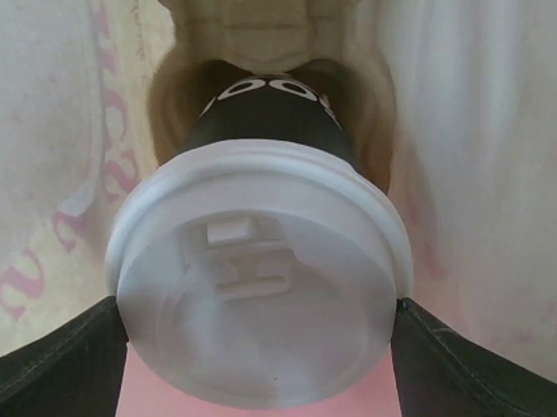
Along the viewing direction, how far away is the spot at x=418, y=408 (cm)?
11.3
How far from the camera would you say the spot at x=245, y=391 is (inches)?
5.9
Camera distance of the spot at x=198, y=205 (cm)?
12.6
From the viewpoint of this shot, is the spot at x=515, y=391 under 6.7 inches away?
yep
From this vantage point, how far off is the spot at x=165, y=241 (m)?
0.128
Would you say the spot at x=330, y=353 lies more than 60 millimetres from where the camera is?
yep
